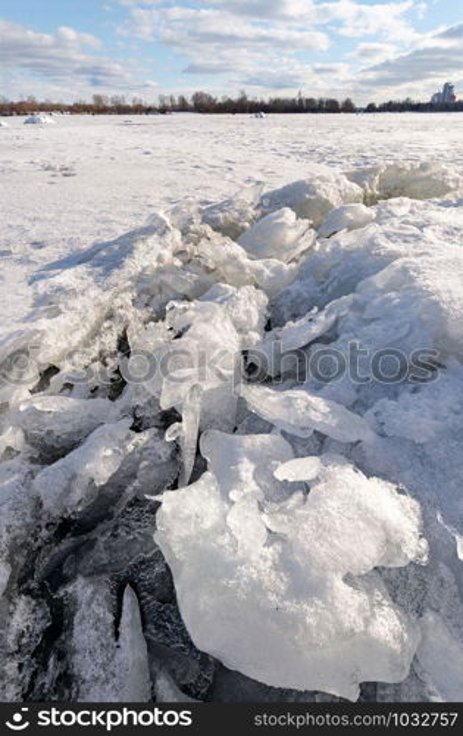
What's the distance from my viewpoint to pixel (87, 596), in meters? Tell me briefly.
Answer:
Looks like 1.32 m.
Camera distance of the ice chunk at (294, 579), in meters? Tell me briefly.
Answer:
Close to 1.17 m.
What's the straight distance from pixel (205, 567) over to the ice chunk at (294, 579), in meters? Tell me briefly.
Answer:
The distance is about 0.17 m.
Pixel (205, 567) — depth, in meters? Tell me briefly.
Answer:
The depth is 1.19 m.
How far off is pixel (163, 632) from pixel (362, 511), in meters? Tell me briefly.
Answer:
I'd say 0.47 m.
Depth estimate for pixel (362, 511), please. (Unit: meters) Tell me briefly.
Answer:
Looks like 1.26 m.
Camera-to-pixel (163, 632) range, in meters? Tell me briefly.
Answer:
Its depth is about 1.28 m.
